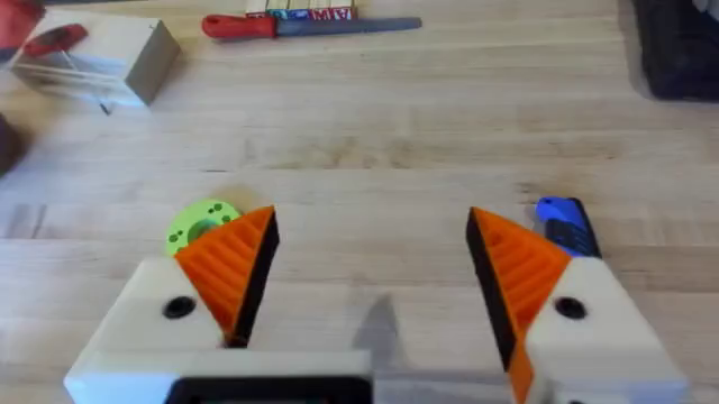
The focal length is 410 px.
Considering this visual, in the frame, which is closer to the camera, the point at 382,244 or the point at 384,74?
the point at 382,244

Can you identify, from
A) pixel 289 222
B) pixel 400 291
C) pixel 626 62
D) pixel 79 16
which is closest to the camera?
pixel 400 291

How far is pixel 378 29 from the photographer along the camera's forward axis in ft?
1.870

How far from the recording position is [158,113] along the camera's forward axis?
1.800 ft

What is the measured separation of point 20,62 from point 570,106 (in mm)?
710

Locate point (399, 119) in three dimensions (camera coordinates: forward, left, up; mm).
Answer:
(505, -43, 94)

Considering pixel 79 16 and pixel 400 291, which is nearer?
pixel 400 291

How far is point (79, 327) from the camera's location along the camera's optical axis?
17.19 inches

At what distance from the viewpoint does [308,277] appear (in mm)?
433

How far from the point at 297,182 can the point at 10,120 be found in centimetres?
43.5

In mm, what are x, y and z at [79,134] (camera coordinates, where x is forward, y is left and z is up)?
(549, 382, 82)

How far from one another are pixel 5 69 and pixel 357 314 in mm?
655

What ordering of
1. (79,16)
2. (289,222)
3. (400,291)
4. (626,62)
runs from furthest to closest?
1. (79,16)
2. (626,62)
3. (289,222)
4. (400,291)

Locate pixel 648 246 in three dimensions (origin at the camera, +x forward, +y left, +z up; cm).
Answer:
(40.9, -28.4, -5.1)

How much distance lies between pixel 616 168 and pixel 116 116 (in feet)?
2.053

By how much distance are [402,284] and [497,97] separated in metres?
0.260

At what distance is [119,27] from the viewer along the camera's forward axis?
1.820 ft

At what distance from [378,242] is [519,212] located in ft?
0.507

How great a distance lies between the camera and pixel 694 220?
0.415m

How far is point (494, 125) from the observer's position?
0.488 meters

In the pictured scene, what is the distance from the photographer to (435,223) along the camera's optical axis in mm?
443

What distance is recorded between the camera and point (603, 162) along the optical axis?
0.453 m

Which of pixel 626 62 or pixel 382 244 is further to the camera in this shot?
pixel 626 62
